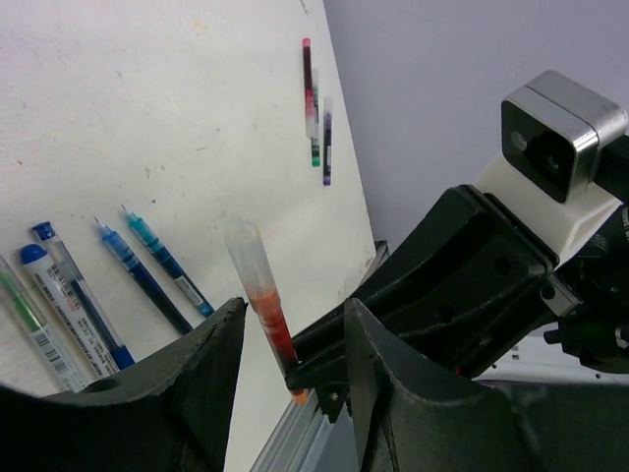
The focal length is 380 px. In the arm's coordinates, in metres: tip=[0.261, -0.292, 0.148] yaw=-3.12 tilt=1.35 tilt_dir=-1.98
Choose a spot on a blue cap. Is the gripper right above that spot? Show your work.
Blue cap: pixel (42, 230)
Going straight down, the gripper lands at: (87, 311)
Gap right in the picture ≈ -0.027 m
Gap up in the picture ≈ 0.040 m
Picture right, in the arm's axes = (cos(yaw), sin(yaw)) = (cos(-3.12), sin(-3.12)) = (-1.000, -0.022)
Picture up, in the arm's axes = (-sin(yaw), cos(yaw)) = (0.022, -1.000)
Move = gap right × picture right + gap up × picture up = -0.027 × (-1.000, -0.022) + 0.040 × (0.022, -1.000) = (0.028, -0.039) m
New position = tip + move = (0.261, -0.292) + (0.028, -0.039) = (0.289, -0.331) m
Distance to move = √(0.028² + (-0.039)²) = 0.048 m
Lined up (within 0.02 m)? 0.048 ≥ 0.02, so no
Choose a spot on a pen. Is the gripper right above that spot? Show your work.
Pen: pixel (112, 240)
Going straight down, the gripper lands at: (87, 311)
Gap right in the picture ≈ 0.012 m
Gap up in the picture ≈ 0.043 m
Picture right, in the arm's axes = (cos(yaw), sin(yaw)) = (cos(-3.12), sin(-3.12)) = (-1.000, -0.022)
Picture up, in the arm's axes = (-sin(yaw), cos(yaw)) = (0.022, -1.000)
Move = gap right × picture right + gap up × picture up = 0.012 × (-1.000, -0.022) + 0.043 × (0.022, -1.000) = (-0.011, -0.043) m
New position = tip + move = (0.261, -0.292) + (-0.011, -0.043) = (0.250, -0.335) m
Distance to move = √((-0.011)² + (-0.043)²) = 0.044 m
Lined up (within 0.02 m)? 0.044 ≥ 0.02, so no
